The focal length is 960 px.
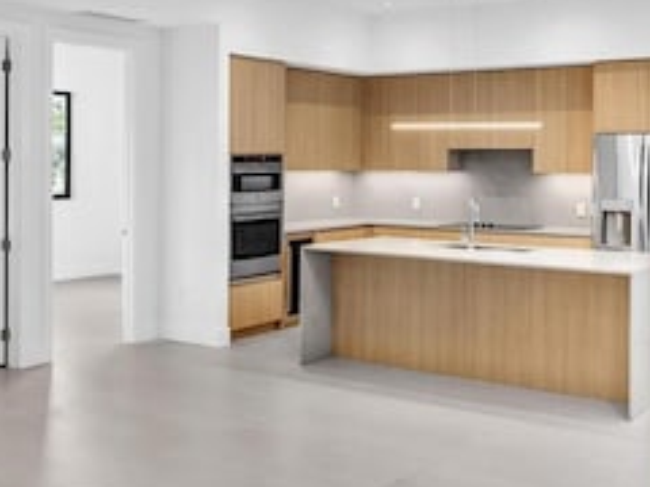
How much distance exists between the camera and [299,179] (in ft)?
30.9

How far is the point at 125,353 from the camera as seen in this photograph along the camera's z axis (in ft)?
24.7

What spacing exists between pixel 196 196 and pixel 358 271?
5.15 feet

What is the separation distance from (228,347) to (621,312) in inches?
124

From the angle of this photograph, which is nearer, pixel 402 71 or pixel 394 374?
pixel 394 374

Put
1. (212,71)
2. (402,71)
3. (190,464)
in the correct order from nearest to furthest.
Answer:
(190,464) → (212,71) → (402,71)

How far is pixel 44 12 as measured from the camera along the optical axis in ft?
22.5

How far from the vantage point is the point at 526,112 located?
8.72m

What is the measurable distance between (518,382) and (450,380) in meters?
0.47

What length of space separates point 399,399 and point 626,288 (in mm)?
1560

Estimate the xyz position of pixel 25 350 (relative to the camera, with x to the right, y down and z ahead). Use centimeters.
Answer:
(-214, 75, 701)

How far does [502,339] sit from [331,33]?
3.70 metres

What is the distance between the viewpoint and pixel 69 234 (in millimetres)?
11827

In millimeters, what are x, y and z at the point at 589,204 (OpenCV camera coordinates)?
(2385, -365, 8688)

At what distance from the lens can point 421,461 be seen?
4.85 metres

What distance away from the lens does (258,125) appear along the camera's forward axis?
26.6 ft

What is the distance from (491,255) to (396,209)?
141 inches

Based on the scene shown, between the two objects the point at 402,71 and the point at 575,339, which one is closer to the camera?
the point at 575,339

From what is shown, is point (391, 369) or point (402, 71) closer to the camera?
point (391, 369)

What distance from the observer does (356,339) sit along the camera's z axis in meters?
7.17

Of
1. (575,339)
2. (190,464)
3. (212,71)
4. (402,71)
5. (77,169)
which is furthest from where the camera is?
(77,169)

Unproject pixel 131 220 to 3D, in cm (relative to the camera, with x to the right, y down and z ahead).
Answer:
(-156, -20, 780)

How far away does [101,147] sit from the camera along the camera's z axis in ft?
39.8
